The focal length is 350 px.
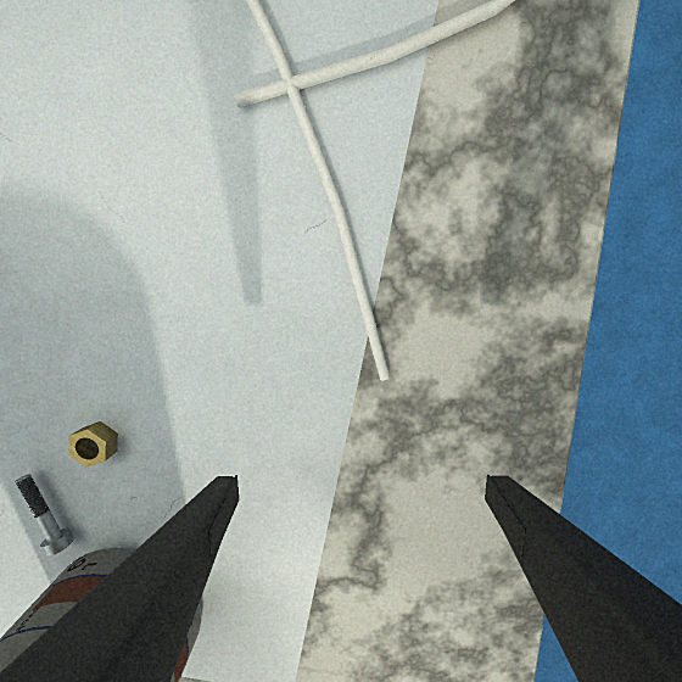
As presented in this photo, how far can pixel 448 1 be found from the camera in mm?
123

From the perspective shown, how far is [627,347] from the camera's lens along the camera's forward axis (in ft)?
2.829

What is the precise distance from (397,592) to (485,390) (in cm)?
11.2

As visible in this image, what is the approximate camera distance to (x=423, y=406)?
0.155 m

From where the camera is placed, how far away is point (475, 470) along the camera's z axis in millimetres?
161

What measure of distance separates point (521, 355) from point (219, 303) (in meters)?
0.129

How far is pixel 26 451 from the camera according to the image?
0.162 meters

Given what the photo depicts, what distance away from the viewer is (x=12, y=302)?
14.8 cm

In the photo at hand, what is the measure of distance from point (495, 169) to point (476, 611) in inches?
8.14

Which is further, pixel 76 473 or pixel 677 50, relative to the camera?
pixel 677 50

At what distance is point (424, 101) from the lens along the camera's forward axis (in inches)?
5.11

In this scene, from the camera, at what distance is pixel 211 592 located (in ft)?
0.580

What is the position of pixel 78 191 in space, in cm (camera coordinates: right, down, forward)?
(-10.3, -5.9, 13.8)

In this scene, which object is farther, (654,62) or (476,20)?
(654,62)

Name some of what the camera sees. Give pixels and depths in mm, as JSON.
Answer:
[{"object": "bolt", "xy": [44, 518], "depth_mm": 161}, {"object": "nut", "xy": [87, 449], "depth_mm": 157}]

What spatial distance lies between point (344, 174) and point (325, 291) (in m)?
0.045

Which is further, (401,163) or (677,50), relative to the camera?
(677,50)

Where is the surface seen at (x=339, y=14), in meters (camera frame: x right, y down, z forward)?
(-0.001, -0.116, 0.124)
